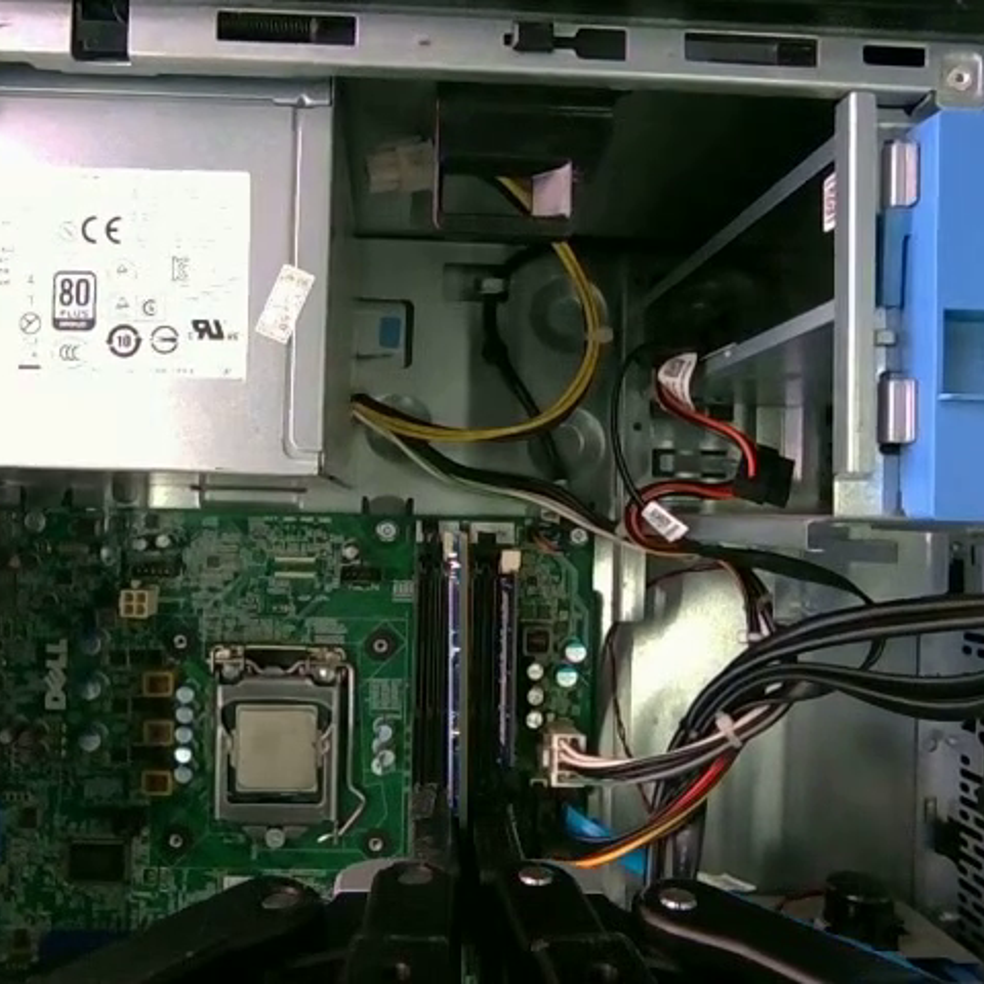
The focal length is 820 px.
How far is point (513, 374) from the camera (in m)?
0.317
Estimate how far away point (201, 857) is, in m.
0.303
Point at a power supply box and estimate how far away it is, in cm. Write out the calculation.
Location: (17, 275)
Opposite edges: (37, 466), (45, 85)
Size in the image = √((45 − 37)² + (466 − 85)²) = 381 px
Physical size ≈ 7.8 cm
Distance from the camera = focal length × physical size / size in the image = 820 × 7.8 / 381 = 16.8 cm
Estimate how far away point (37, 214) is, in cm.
16.4
